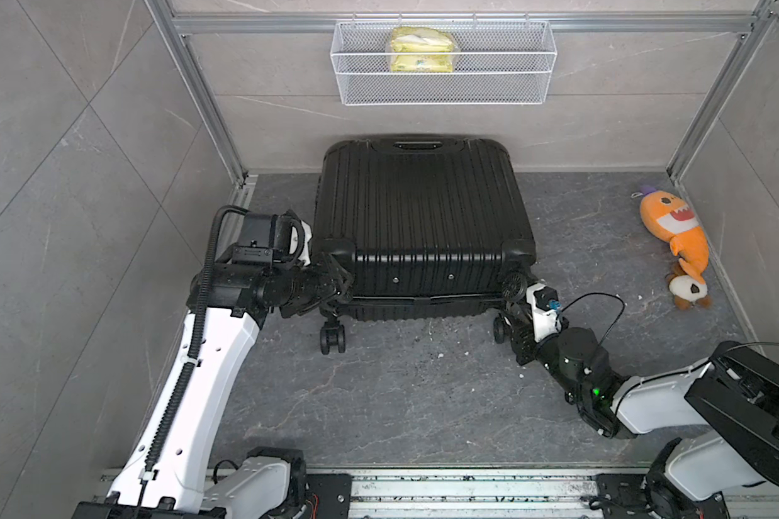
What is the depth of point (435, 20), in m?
0.905
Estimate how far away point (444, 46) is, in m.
0.906
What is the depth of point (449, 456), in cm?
79.7
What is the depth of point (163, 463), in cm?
39.6
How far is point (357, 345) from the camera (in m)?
0.927
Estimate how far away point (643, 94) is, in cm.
109.1
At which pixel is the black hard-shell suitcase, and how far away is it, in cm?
(418, 238), 78.6 cm
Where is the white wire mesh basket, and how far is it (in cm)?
(399, 61), 88.2 cm
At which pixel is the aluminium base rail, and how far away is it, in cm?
(394, 507), 75.4 cm
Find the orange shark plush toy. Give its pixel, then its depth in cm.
(669, 217), 103.3 cm
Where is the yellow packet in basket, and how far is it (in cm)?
(413, 48), 89.5 cm
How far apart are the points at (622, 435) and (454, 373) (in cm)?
32.4
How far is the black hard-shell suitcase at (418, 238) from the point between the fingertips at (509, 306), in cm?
23.3
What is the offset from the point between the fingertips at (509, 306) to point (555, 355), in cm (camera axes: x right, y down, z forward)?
5.7, 5.4, -12.1
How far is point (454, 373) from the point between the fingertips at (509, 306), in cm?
16.9
